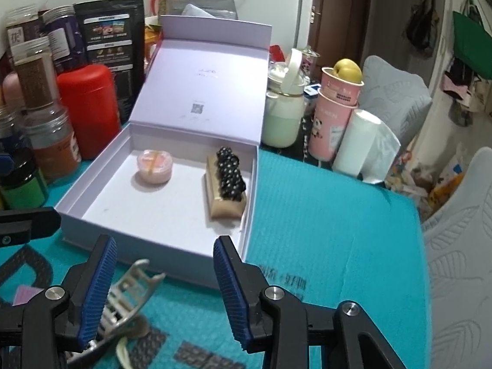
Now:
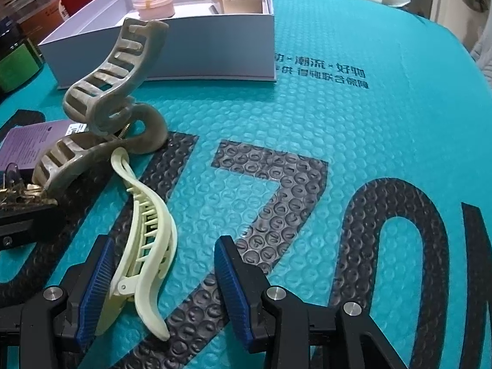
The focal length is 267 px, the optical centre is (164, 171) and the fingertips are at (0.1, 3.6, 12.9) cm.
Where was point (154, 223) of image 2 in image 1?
out of view
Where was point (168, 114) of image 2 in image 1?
[150, 310]
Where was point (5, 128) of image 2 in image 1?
[14, 261]
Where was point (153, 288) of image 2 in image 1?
out of view
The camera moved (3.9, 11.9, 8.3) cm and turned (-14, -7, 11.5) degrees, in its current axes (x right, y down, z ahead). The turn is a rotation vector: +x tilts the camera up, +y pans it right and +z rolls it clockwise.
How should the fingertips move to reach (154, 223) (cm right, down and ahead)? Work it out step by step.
Same point in image 1: out of view, so can't triangulate
Depth ≈ 13.2 cm
Right of the camera = (x - centre x) · depth / focal length = (154 - 164) · 13.2 / 267 = -0.5 cm
Down from the camera = (y - centre y) · depth / focal length = (223 - 171) · 13.2 / 267 = 2.6 cm
From the fingertips = (right, down, depth) - fingertips = (-0.5, 2.6, 13.2) - (0.1, 3.6, 12.9) = (-0.6, -1.0, 0.3) cm
Would closing now pinch that exact spot? maybe
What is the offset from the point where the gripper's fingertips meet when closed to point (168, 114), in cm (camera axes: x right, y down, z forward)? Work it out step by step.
Same point in image 1: (150, 310)
Lens distortion: too large to triangulate
Depth ≈ 19.6 cm
Right of the camera = (x - centre x) · depth / focal length = (168 - 164) · 19.6 / 267 = 0.3 cm
Down from the camera = (y - centre y) · depth / focal length = (114 - 171) · 19.6 / 267 = -4.2 cm
From the fingertips = (right, down, depth) - fingertips = (0.3, -4.2, 19.6) - (0.1, 3.6, 12.9) = (0.2, -7.8, 6.7) cm
Would closing now pinch that exact spot? no
